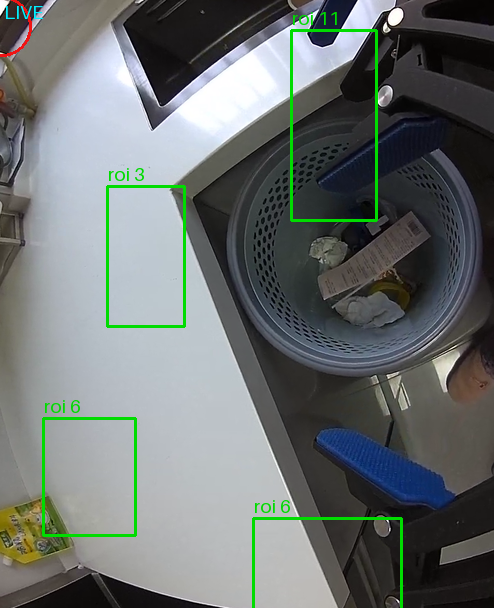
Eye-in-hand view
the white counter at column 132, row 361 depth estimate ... 330 mm.
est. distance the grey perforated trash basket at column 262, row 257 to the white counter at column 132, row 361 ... 197 mm.
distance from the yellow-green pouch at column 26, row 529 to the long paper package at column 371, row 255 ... 816 mm.
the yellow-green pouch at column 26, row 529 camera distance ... 399 mm.
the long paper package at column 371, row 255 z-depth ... 440 mm.
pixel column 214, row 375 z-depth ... 275 mm.
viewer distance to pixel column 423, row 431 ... 835 mm.
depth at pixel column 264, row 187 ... 352 mm.
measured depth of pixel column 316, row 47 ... 227 mm.
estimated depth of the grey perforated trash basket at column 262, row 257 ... 389 mm.
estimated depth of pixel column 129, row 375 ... 332 mm.
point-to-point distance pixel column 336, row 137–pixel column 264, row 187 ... 104 mm.
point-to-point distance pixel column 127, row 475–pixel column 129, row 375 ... 137 mm.
